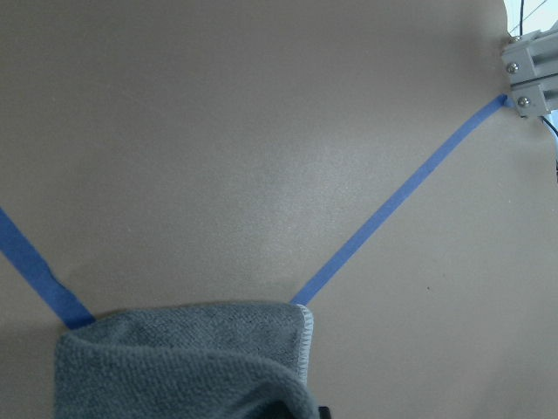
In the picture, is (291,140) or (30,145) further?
(291,140)

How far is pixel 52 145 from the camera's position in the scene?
173mm

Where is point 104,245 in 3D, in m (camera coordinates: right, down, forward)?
(-0.079, 0.016, 0.184)

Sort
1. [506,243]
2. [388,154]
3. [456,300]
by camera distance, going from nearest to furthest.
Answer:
1. [388,154]
2. [456,300]
3. [506,243]

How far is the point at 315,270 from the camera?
24.7 centimetres

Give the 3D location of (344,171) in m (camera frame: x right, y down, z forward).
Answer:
(0.042, -0.026, 0.260)

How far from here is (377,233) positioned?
0.904 ft

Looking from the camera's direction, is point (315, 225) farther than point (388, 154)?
No

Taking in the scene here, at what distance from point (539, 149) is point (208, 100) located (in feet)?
1.11

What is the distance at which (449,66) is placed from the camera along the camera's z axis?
0.32 meters

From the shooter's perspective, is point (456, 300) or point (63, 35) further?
point (456, 300)

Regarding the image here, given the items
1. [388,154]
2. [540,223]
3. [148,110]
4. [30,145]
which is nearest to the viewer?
[30,145]

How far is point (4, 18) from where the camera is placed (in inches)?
6.45

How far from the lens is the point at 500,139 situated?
1.164 feet

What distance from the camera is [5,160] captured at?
164 millimetres

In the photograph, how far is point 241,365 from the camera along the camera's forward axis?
16.0 centimetres

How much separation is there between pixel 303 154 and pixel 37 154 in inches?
5.44

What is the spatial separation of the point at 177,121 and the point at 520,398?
389 mm

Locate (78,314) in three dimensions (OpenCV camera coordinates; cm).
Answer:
(-8.8, 4.5, 17.8)

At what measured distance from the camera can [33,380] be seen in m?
0.17

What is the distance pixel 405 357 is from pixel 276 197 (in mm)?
157

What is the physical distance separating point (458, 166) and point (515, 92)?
99 mm

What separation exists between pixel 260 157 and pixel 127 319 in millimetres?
107
